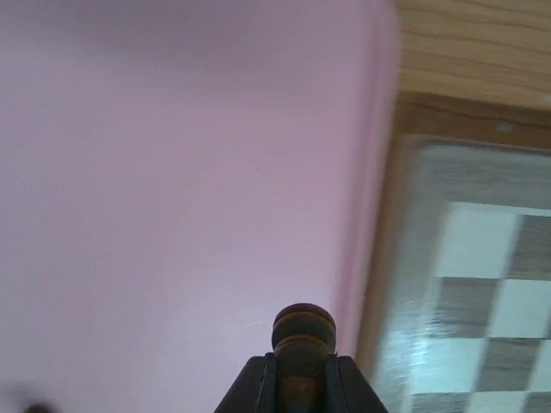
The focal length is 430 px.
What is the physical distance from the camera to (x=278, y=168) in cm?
17.9

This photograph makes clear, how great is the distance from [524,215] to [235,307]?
13.1 centimetres

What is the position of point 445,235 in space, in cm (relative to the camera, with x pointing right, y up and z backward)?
(7.0, -1.2, -17.1)

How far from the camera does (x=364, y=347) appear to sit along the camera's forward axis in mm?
189

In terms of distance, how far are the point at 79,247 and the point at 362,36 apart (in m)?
0.14

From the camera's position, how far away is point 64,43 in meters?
0.16

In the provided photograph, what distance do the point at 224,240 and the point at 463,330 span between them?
0.373 feet

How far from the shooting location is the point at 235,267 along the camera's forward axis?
0.19 metres

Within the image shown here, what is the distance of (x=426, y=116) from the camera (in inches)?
7.16

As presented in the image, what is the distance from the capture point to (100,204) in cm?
17.6

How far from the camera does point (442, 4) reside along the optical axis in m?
0.17

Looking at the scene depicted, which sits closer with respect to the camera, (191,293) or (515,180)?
(515,180)

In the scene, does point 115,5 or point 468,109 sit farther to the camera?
point 468,109

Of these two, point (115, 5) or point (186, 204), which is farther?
point (186, 204)

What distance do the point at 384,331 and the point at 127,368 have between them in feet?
0.39

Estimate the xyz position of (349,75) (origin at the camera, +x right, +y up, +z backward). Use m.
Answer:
(0.030, 0.052, -0.173)

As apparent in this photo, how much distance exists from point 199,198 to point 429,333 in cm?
11.6

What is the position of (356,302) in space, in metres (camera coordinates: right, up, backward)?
(0.036, -0.043, -0.189)

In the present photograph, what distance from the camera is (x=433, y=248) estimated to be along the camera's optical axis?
17.2 cm

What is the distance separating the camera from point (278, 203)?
18.3 cm

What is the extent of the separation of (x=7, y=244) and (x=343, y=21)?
0.16 metres
